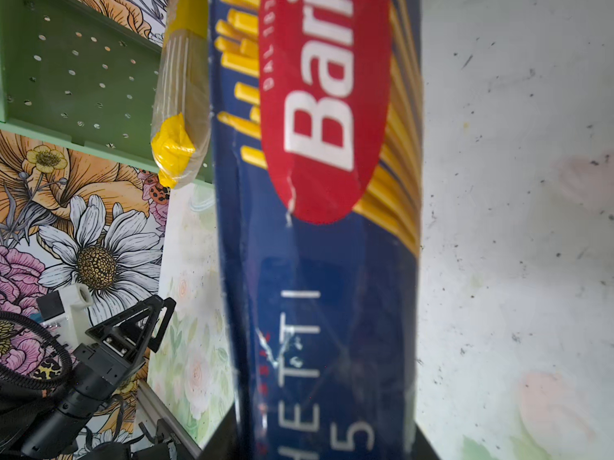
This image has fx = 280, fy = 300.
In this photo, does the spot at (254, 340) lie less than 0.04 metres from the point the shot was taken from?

No.

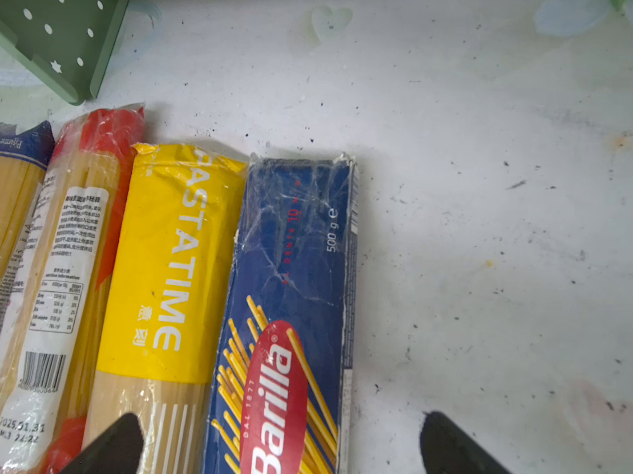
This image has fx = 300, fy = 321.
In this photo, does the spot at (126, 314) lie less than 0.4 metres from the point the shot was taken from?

Yes.

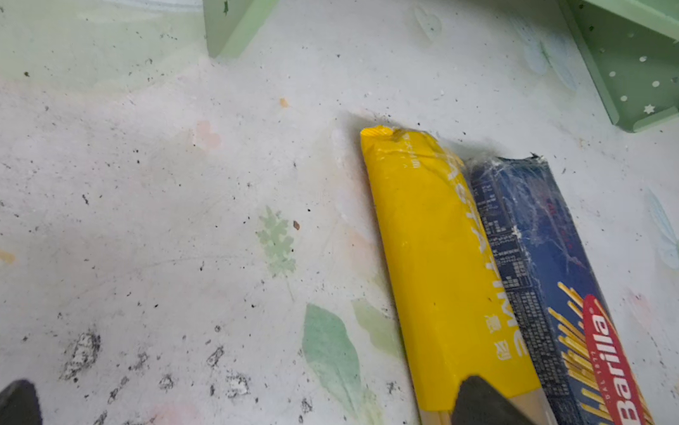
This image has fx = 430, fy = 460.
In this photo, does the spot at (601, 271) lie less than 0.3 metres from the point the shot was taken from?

No.

